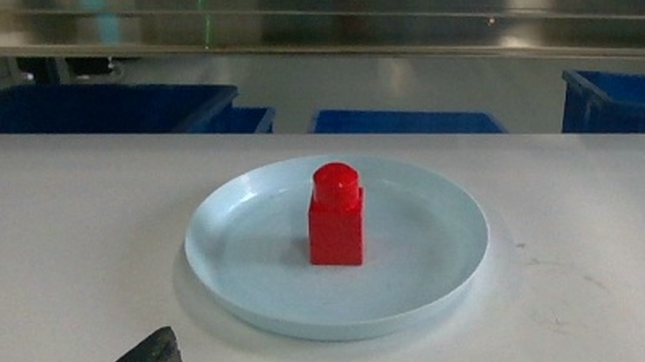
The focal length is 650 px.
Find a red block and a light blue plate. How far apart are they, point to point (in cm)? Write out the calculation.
Red block: at (337, 215), depth ≈ 37.1 cm
Light blue plate: at (422, 273), depth ≈ 38.7 cm
Gap in the image plane ≈ 6.1 cm
Depth gap = 38.7 - 37.1 = 1.6 cm
Total distance = √(gap in the image plane² + depth gap²) = √(6.1² + 1.6²) = 6.3 cm
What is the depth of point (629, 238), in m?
0.433
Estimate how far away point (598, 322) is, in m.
0.358
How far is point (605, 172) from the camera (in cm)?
51.4
